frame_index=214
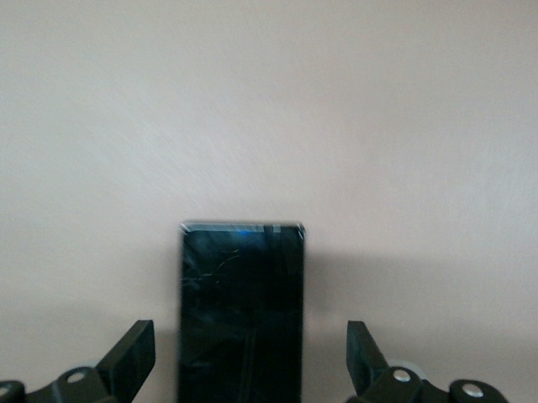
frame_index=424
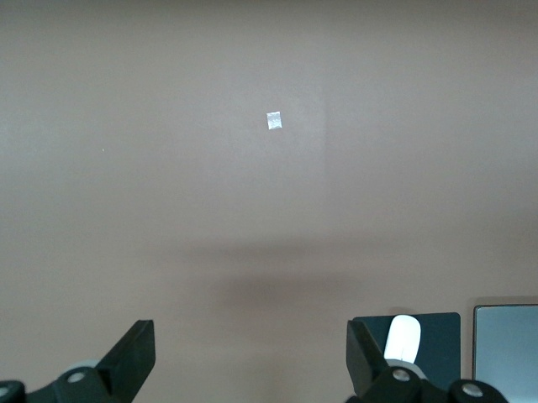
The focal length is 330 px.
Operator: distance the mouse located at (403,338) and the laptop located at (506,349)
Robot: 19.8cm
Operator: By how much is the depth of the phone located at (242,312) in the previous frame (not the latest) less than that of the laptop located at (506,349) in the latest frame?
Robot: 46.1cm
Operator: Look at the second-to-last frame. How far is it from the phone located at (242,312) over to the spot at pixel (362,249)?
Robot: 8.6cm
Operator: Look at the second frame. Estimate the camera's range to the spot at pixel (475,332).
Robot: 61.4cm
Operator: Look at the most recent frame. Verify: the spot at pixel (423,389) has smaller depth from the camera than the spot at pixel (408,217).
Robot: Yes
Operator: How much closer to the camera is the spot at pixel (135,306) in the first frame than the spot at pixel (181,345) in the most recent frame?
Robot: 45.7cm
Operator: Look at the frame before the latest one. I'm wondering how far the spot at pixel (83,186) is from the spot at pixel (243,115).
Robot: 10.2cm
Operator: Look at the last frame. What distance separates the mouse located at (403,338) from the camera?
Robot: 60.9cm
